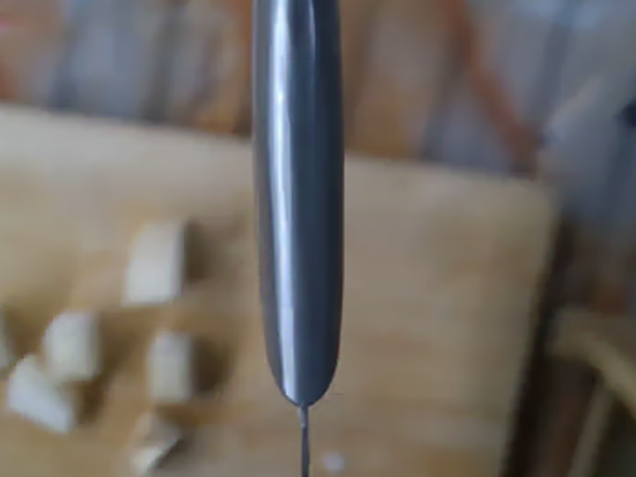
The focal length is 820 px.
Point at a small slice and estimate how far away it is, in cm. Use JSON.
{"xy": [42, 403], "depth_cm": 34.9}
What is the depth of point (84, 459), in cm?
36.8
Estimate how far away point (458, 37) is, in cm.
34.4
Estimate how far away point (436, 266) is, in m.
0.345
